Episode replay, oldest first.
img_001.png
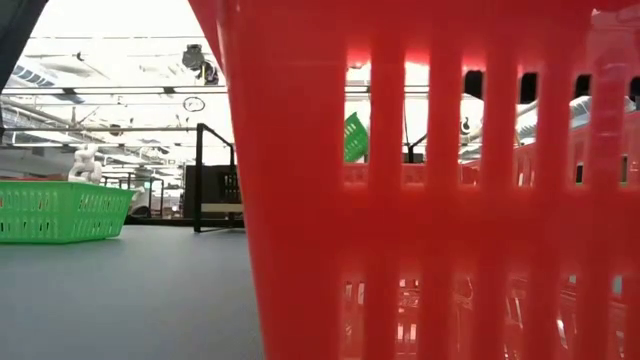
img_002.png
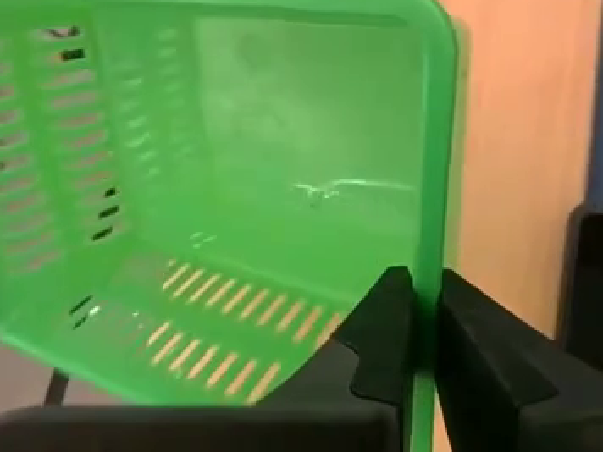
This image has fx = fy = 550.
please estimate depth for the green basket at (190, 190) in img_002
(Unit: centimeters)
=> 21.3
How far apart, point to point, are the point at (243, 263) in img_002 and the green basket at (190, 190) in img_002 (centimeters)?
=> 3.4
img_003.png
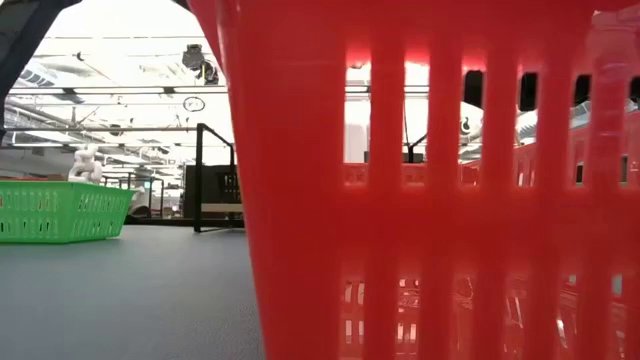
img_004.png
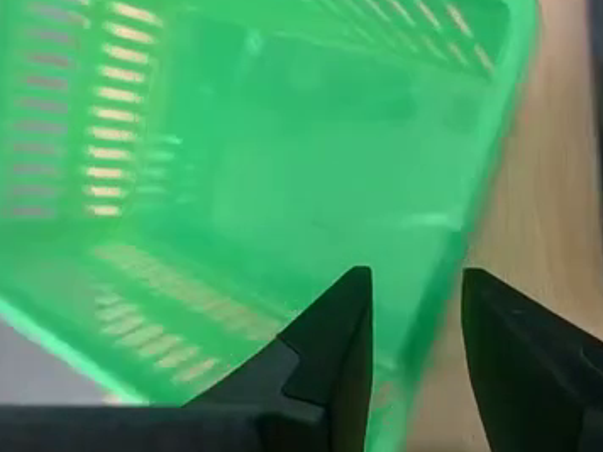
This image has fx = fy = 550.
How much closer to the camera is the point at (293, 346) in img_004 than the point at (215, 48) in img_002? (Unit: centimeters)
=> 11.0
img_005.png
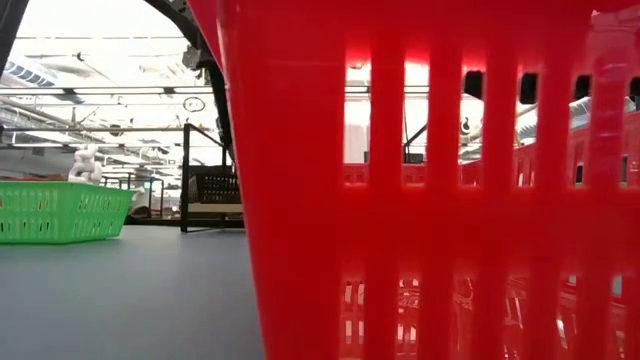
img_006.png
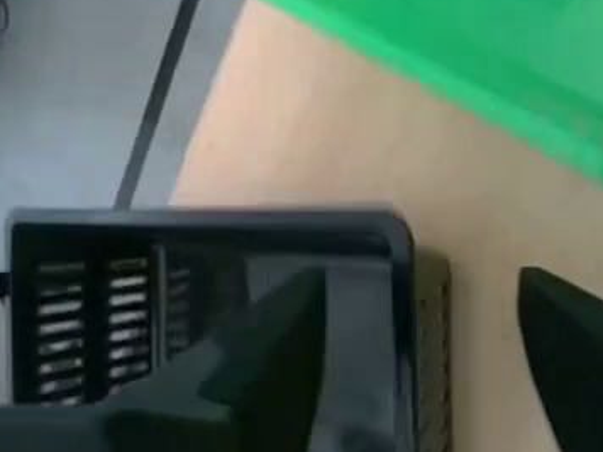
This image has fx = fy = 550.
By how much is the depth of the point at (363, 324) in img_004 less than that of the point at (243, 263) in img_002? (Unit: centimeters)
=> 12.3
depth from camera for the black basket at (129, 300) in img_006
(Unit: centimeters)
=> 27.3
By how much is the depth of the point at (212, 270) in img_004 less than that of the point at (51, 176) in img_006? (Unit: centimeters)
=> 168.7
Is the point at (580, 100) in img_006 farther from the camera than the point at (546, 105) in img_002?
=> No
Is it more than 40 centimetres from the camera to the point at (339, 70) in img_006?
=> No
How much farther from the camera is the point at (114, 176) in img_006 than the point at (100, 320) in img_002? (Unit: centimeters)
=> 149.9
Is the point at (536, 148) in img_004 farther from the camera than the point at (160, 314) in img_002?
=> No
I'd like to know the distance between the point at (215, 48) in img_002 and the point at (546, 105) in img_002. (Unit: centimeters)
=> 13.3
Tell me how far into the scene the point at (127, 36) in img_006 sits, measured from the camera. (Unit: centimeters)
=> 164.9
